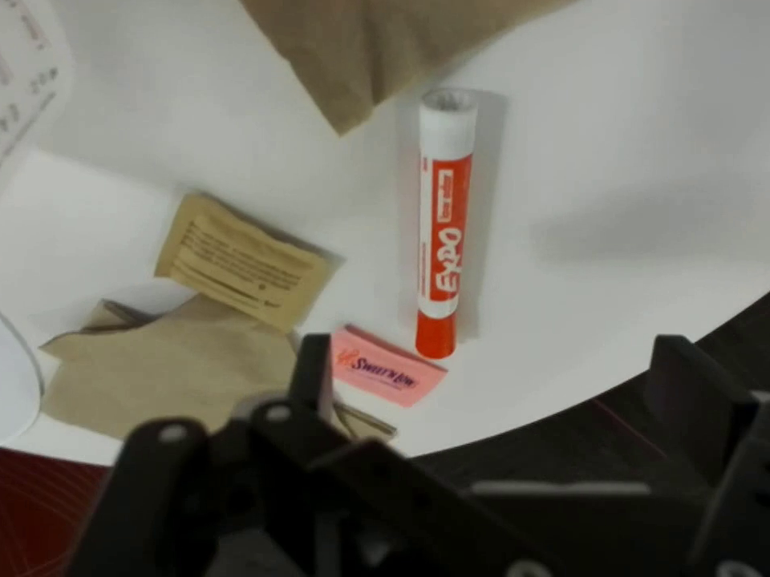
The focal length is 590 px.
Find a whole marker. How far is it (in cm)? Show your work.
Pixel: (445, 215)
Edge pixels: (418, 223), (466, 226)
Size in the image = √((466 - 418)² + (226 - 223)²) = 48 px
True size ≈ 1.8 cm
Distance from the camera = focal length · true size / size in the image = 590 · 1.8 / 48 = 22.1 cm
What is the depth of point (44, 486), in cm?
78.4
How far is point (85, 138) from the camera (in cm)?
20.8
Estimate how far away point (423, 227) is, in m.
0.22
